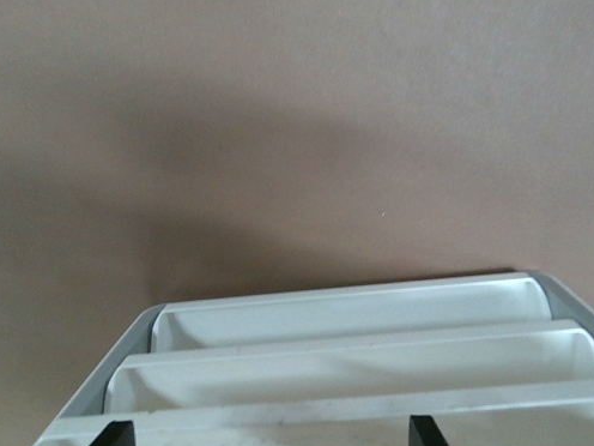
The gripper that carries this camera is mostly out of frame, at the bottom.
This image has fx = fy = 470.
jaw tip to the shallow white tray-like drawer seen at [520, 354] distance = 14.1cm.
